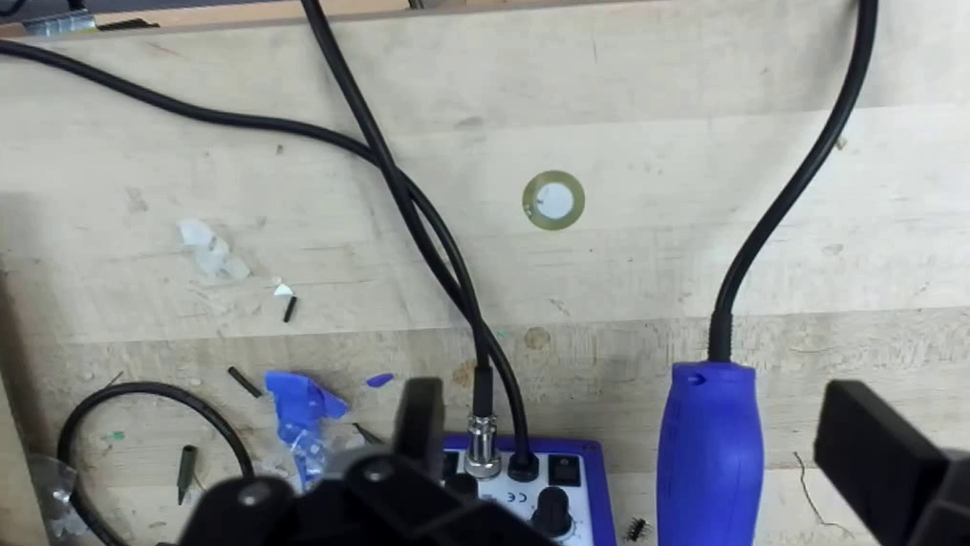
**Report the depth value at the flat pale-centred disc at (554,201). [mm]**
304

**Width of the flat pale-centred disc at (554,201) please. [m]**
0.027

